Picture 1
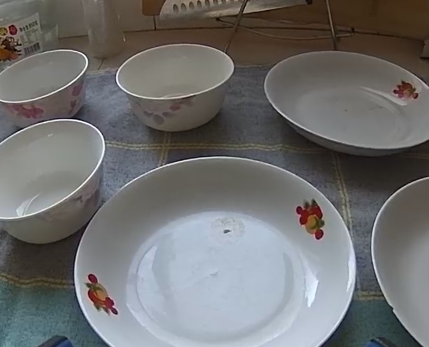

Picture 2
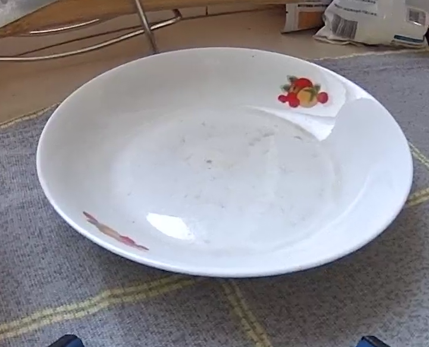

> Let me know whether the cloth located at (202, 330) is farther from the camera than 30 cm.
No.
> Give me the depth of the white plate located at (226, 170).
Seen from the camera, the white plate located at (226, 170) lies at a depth of 22.1 cm.
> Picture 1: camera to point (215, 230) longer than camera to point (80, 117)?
No.
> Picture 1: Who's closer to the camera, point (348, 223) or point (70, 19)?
Checking point (348, 223) against point (70, 19), the one with less depth is point (348, 223).
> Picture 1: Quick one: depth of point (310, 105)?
The camera sees point (310, 105) at a depth of 43.1 cm.
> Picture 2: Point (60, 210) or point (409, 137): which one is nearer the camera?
Measured from the camera, the closer of point (60, 210) and point (409, 137) is point (60, 210).
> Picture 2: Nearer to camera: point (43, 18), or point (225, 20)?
Between point (43, 18) and point (225, 20), the lens is nearest to point (43, 18).
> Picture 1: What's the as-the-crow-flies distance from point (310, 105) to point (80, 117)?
The actual distance between point (310, 105) and point (80, 117) is close to 22.9 cm.
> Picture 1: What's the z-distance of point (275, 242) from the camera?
The picture puts point (275, 242) at a depth of 30.5 cm.
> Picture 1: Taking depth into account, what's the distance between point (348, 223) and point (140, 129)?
Straight-line distance, point (348, 223) to point (140, 129): 21.1 cm.
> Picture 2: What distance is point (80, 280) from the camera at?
Point (80, 280) appears at a camera distance of 17.4 cm.
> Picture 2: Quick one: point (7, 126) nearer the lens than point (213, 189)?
No.
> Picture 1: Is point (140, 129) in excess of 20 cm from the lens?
Yes.
